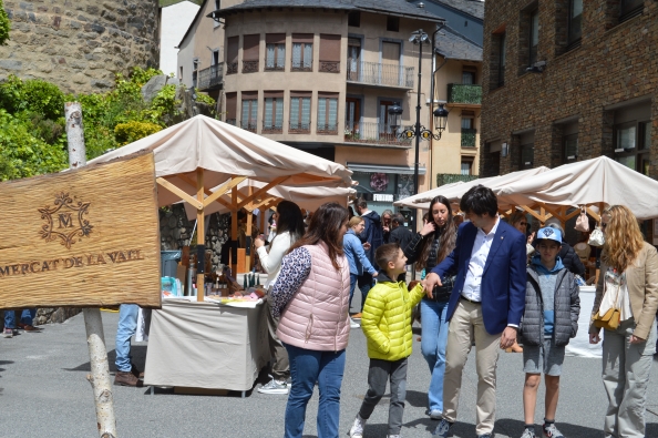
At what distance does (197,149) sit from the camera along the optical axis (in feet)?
28.6

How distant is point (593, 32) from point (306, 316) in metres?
13.1

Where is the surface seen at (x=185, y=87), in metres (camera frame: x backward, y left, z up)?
(-22.62, 3.69, 3.39)

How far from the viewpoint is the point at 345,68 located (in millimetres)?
46993

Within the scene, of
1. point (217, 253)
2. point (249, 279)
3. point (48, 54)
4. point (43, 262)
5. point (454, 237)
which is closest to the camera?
point (43, 262)

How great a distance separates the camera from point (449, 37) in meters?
54.0

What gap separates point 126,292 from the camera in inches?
134

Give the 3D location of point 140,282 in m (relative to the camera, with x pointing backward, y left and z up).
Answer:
(-3.40, 0.73, -0.24)

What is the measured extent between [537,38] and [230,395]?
15.0 m

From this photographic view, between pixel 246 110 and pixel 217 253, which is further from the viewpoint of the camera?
pixel 246 110

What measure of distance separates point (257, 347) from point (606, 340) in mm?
3504

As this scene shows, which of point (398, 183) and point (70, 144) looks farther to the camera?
point (398, 183)

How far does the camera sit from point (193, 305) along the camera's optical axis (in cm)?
828

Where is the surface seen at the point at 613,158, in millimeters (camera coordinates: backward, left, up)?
(-16380, -5258, 1128)

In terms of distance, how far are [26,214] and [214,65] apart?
156 ft

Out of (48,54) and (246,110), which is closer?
(48,54)

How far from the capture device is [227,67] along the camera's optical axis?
159ft

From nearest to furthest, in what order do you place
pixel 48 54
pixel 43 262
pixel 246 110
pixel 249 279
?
1. pixel 43 262
2. pixel 249 279
3. pixel 48 54
4. pixel 246 110

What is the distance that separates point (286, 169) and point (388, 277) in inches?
102

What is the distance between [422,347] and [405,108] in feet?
142

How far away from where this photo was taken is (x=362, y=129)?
48310 millimetres

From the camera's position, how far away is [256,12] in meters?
47.0

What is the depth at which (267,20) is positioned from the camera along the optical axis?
4701 cm
